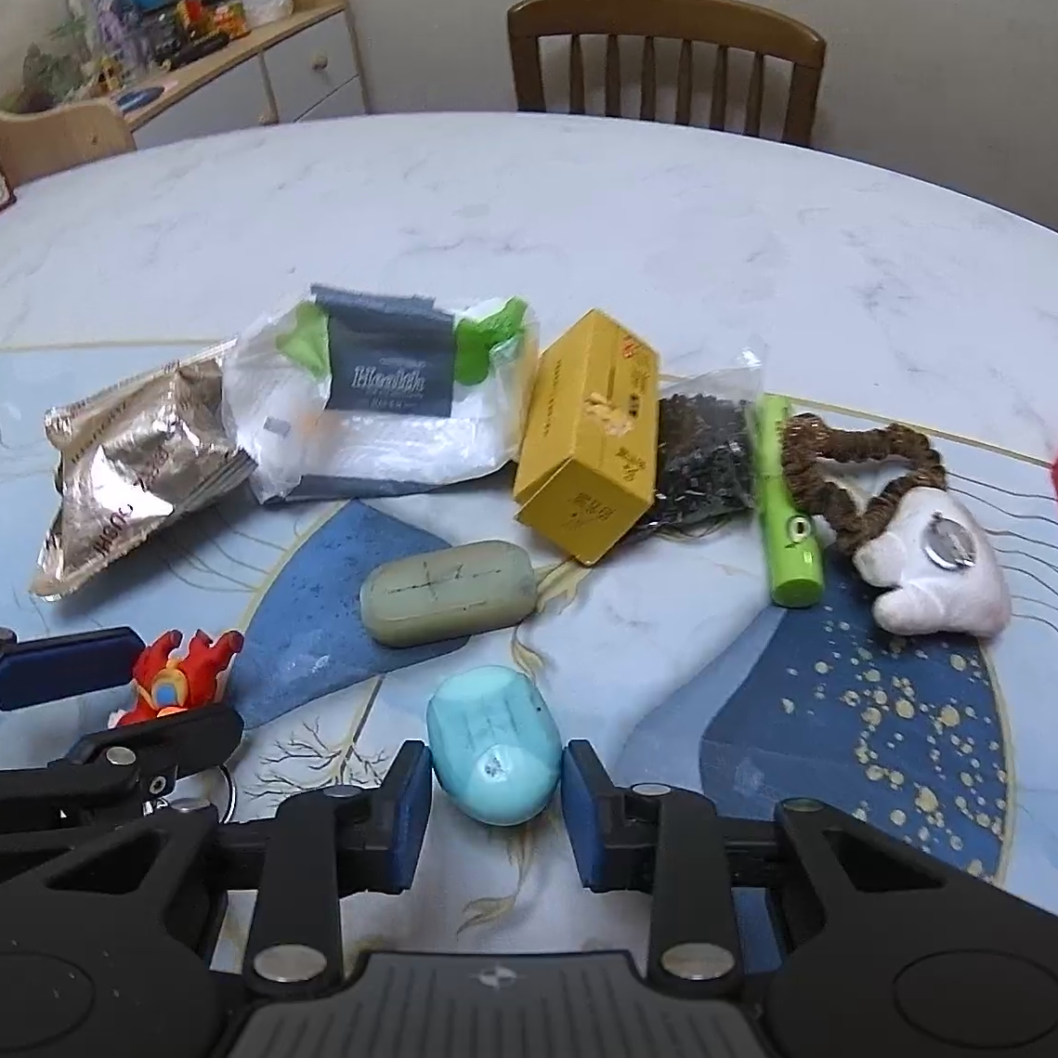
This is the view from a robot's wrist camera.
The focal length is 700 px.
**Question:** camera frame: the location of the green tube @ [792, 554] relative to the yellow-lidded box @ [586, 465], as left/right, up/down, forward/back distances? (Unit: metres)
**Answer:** 0.064 meters to the right; 0.024 meters down; 0.005 meters forward

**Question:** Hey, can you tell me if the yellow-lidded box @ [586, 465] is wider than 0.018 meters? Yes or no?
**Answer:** yes

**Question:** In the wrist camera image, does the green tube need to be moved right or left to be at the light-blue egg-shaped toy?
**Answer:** left

